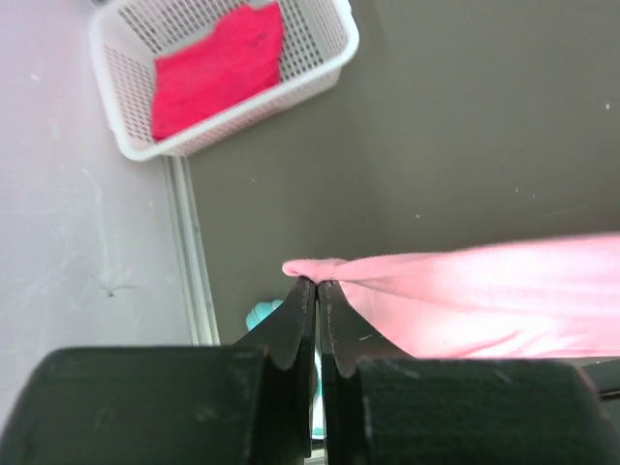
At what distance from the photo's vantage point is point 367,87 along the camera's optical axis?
0.558 metres

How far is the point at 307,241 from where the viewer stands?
0.543 metres

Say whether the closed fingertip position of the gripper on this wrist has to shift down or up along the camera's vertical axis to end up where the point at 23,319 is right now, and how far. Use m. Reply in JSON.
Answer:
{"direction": "down", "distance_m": 0.064}

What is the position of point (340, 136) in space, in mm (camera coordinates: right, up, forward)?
(37, 142, 556)

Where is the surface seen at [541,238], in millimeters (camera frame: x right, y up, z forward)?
(288, -7, 478)

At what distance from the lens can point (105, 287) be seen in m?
0.470

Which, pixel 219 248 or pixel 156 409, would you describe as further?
pixel 219 248

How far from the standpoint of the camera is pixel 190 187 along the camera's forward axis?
23.57 inches

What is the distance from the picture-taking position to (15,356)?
345mm

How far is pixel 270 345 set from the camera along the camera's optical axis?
80 millimetres

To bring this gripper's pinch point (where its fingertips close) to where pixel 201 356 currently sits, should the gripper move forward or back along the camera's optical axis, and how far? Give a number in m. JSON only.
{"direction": "back", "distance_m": 0.115}

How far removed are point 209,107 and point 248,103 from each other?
0.117 m

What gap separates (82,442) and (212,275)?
0.557 m

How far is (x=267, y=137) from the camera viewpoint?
58.1 cm

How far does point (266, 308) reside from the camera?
1.577 ft

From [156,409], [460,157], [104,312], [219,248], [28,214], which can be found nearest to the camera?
[156,409]

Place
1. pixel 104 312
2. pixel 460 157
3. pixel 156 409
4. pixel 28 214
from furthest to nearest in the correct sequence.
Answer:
pixel 460 157 → pixel 104 312 → pixel 28 214 → pixel 156 409

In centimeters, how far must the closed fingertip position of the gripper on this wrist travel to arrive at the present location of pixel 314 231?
39.4

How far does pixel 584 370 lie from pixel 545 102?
0.344m

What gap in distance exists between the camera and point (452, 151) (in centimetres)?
51.8

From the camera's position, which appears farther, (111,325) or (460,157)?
(460,157)

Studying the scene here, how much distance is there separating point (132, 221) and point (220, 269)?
14.6cm

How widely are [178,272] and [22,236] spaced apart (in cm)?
25.8

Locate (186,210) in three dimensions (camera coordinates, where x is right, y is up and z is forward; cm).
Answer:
(-20.2, 3.5, 59.5)

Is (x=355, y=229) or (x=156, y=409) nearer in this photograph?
(x=156, y=409)

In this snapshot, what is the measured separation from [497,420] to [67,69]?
622 mm

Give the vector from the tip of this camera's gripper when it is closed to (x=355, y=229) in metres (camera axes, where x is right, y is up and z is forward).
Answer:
(0.055, 0.025, 0.381)
